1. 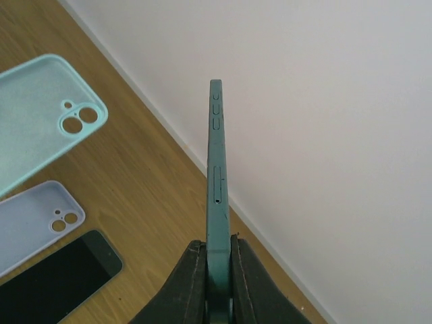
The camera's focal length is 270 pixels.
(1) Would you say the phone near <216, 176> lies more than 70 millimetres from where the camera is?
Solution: yes
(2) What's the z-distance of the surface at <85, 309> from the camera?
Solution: approximately 316 millimetres
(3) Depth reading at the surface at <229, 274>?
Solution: approximately 78 millimetres
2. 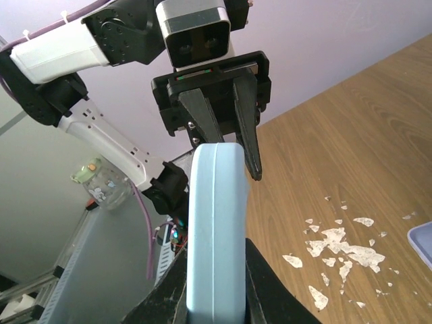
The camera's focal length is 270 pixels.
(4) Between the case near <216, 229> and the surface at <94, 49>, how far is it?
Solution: approximately 327 millimetres
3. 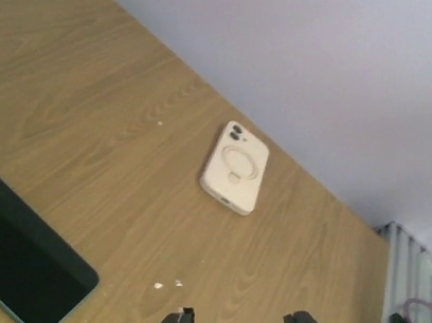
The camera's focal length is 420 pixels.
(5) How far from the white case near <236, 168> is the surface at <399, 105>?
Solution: approximately 279 millimetres
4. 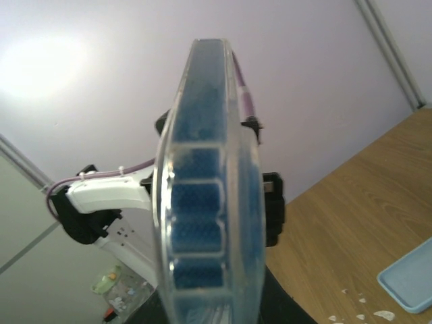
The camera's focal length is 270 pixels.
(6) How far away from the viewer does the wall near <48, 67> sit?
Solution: approximately 707 millimetres
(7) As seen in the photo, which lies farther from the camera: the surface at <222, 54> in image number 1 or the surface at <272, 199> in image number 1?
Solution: the surface at <272, 199> in image number 1
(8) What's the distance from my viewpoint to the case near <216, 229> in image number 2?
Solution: approximately 58 millimetres
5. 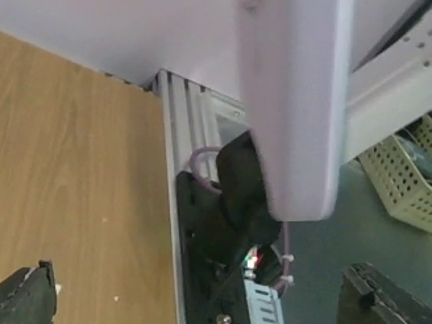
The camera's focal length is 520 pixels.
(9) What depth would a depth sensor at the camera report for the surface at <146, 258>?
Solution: approximately 520 millimetres
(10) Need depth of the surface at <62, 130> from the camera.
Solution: approximately 569 millimetres
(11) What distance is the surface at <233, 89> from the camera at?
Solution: approximately 813 millimetres
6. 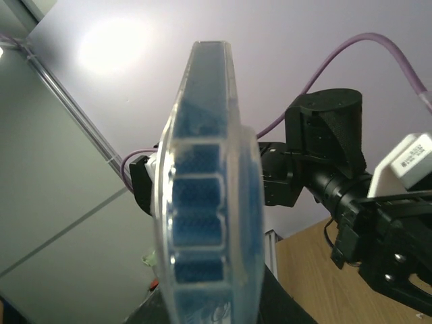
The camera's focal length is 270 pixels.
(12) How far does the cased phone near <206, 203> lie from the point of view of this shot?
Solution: approximately 50 millimetres
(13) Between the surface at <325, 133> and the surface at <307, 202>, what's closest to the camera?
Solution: the surface at <325, 133>
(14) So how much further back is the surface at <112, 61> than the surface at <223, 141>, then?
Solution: approximately 700 millimetres
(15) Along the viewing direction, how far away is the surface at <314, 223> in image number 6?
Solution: approximately 835 millimetres
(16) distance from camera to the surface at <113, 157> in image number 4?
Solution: approximately 791 millimetres
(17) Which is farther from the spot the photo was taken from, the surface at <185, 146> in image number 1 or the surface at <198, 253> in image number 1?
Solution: the surface at <185, 146> in image number 1
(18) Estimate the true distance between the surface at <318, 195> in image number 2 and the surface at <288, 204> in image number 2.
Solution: approximately 55 millimetres
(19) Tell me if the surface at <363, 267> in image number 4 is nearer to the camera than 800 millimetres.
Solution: yes
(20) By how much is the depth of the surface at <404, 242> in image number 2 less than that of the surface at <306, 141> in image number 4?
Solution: 468 millimetres
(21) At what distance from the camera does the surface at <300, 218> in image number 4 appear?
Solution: approximately 705 millimetres
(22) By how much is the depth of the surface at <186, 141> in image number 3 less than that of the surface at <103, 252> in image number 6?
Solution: 485 millimetres
